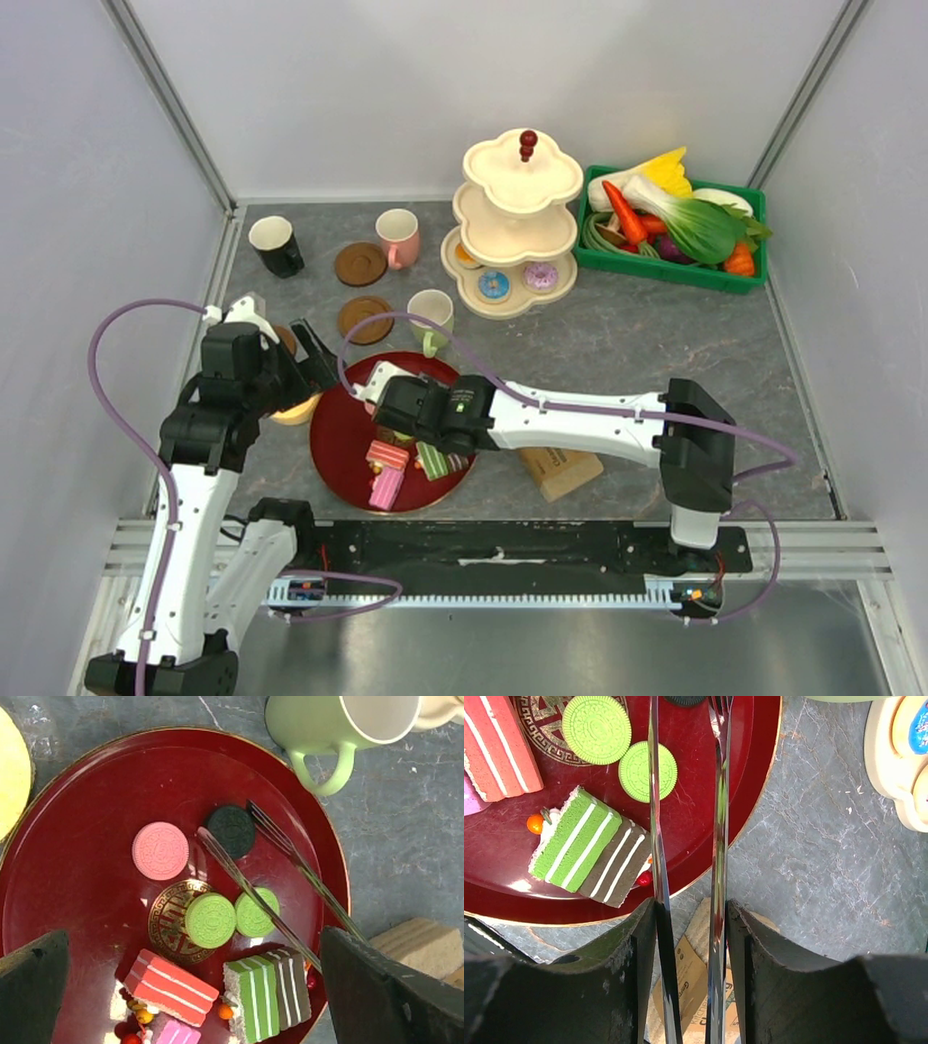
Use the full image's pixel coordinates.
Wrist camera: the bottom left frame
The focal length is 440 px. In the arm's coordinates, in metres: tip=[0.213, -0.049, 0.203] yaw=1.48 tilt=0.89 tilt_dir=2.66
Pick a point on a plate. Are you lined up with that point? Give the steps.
Plate: pixel (68, 879)
Going straight down, the gripper lands at: (84, 893)
Offset right in the image ≈ -0.011 m
Offset up in the image ≈ 0.010 m
Image right, in the arm's axes = (cos(yaw), sin(yaw)) = (cos(1.48), sin(1.48)) = (0.091, 0.996)
Image up, in the arm's axes = (-sin(yaw), cos(yaw)) = (-0.996, 0.091)
Move = offset right × image right + offset up × image up = -0.011 × (0.091, 0.996) + 0.010 × (-0.996, 0.091) = (-0.011, -0.010) m
Goal = tip + move = (0.213, -0.049) + (-0.011, -0.010) = (0.202, -0.059) m
Distance to move = √((-0.011)² + (-0.010)²) = 0.015 m
Lined up (within 0.02 m)? 0.015 < 0.02, so yes
